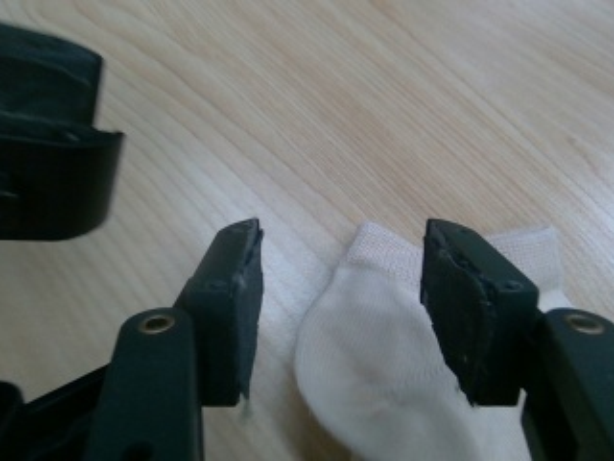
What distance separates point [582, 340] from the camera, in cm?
6.2 centimeters
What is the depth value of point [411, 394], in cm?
11.8 centimeters
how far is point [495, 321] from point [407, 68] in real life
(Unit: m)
0.143 meters
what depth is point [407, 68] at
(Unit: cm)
18.2 centimeters
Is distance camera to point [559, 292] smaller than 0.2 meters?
Yes
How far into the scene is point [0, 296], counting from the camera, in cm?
12.3 centimeters
